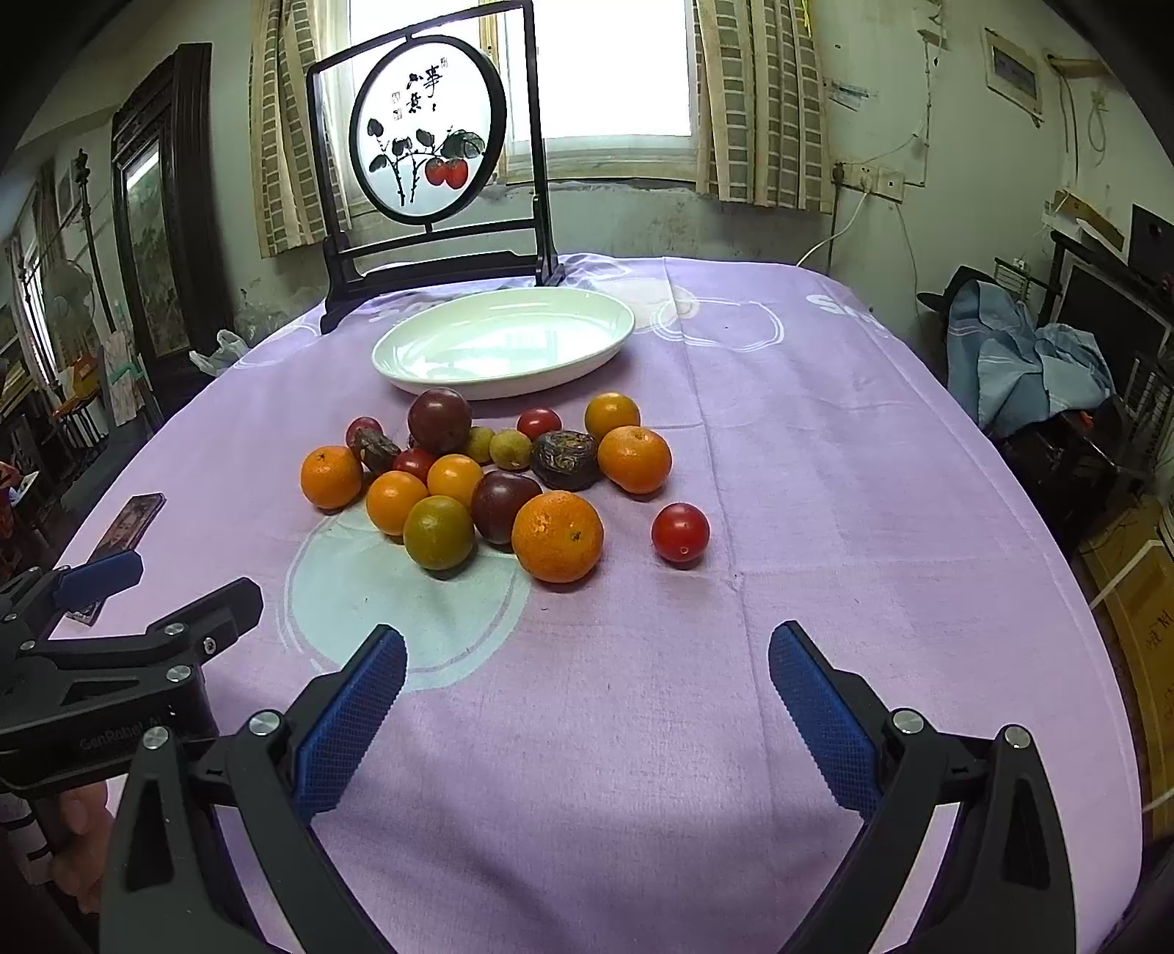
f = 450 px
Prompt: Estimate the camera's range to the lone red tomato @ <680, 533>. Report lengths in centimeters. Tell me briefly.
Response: The distance from the camera to the lone red tomato @ <680, 533> is 21.9 cm.

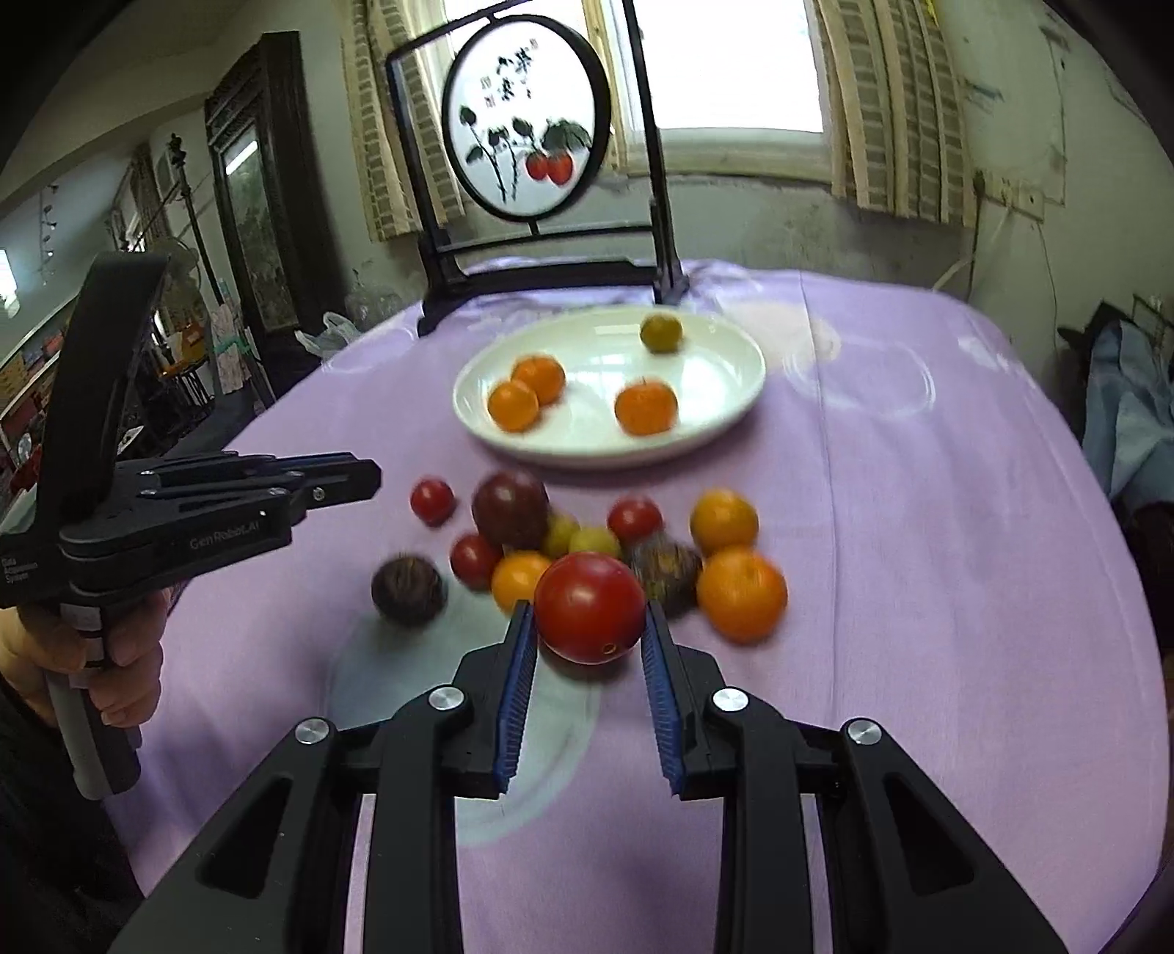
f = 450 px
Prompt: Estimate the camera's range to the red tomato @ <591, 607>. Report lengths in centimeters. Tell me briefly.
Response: The distance from the camera to the red tomato @ <591, 607> is 11.0 cm.

